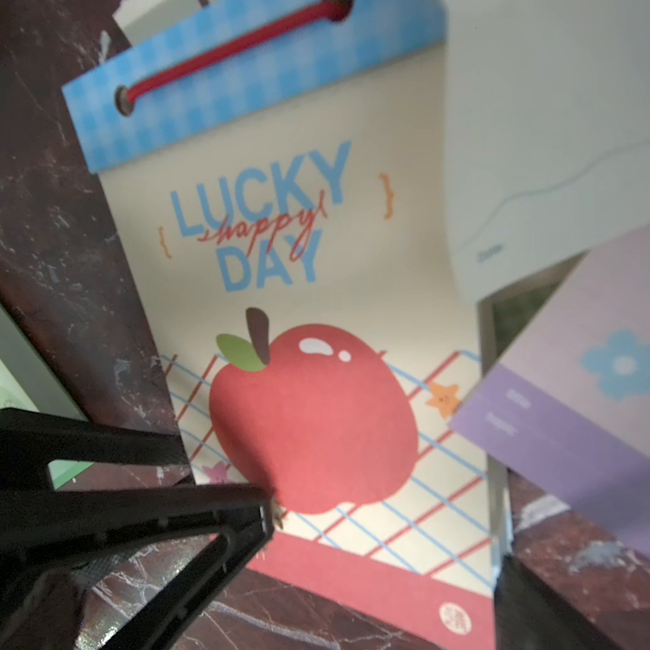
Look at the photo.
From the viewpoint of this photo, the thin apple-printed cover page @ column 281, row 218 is 0.10 m away.
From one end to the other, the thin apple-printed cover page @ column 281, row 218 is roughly 0.15 m.
